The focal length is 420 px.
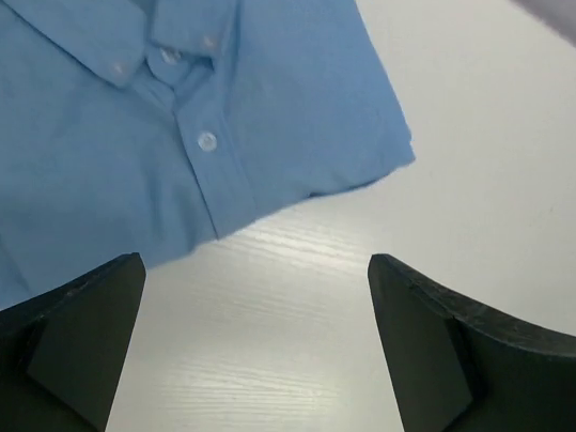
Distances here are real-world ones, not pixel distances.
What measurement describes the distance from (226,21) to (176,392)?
0.260m

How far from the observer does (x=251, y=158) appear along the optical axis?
0.303 meters

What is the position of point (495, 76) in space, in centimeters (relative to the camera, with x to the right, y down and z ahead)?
(20.8, -14.0, 41.7)

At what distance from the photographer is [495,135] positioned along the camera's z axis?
418 millimetres

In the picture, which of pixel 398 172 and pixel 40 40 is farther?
pixel 398 172

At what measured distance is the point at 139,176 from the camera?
10.56 inches

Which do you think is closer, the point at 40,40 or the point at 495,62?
the point at 40,40

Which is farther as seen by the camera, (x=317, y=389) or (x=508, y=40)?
(x=508, y=40)

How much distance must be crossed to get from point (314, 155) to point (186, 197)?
105mm

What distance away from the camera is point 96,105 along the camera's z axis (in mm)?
255

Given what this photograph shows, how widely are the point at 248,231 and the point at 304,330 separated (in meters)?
0.091

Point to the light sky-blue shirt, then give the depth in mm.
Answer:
(129, 113), 265 mm

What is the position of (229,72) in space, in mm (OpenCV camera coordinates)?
(-42, -103, 293)

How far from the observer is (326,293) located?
1.090ft

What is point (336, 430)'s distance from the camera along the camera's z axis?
0.337 metres

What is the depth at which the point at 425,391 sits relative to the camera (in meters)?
0.098

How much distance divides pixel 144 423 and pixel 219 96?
0.754 ft

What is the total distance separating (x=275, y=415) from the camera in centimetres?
31.2
